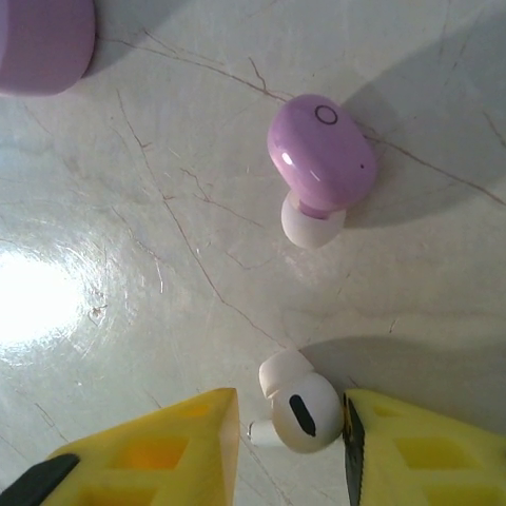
A gripper closing on the purple earbud at 323,157 needs an opening of about 0.6 inches.
The estimated depth of the purple earbud at 323,157 from the camera is 2.7 inches.
Judging from the image, the purple earbud at 323,157 is about 1.0 inches long.
